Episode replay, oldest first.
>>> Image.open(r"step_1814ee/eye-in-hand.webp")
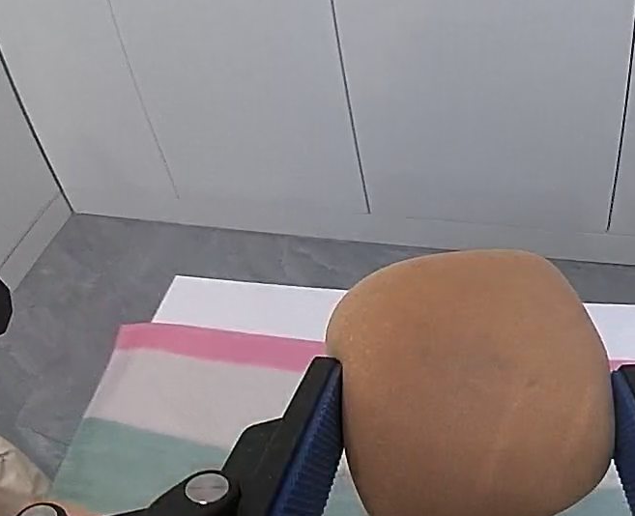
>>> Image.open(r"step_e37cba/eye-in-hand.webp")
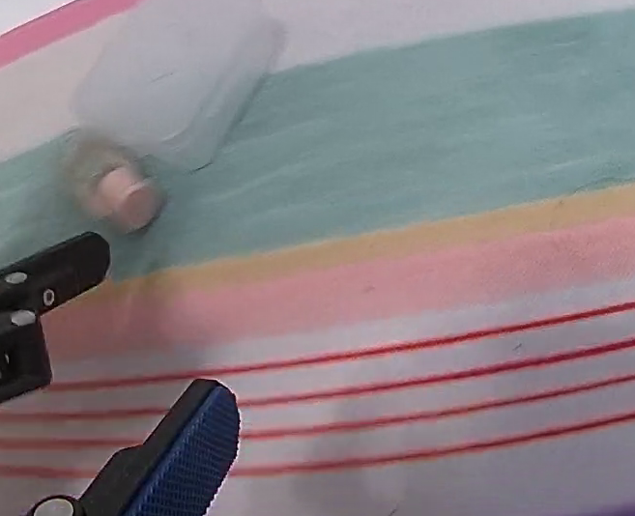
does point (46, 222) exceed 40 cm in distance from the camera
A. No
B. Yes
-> A.
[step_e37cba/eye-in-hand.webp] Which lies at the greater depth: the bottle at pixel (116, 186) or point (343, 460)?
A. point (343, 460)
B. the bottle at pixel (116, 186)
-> B.
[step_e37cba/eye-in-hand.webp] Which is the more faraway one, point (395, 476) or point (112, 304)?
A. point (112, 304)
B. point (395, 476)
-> A.
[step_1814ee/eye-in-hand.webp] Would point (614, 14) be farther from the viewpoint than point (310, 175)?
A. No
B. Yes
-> A.
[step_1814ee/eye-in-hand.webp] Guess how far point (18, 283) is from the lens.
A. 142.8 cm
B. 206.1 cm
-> A.
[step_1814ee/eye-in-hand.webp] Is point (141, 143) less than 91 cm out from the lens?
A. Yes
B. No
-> B.
